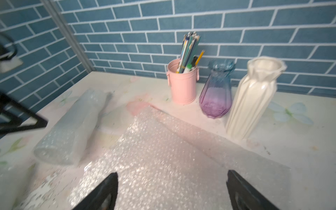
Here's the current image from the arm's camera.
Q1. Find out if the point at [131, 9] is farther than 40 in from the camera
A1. No.

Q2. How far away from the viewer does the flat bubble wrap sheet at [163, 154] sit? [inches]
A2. Around 12.2 in.

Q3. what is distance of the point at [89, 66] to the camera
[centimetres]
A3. It's 71.1 cm away.

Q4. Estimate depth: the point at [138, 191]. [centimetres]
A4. I'd estimate 25.8 cm.

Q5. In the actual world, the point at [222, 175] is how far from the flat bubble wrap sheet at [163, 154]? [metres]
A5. Just about 0.142 m.

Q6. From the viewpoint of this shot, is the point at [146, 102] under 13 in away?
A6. No.

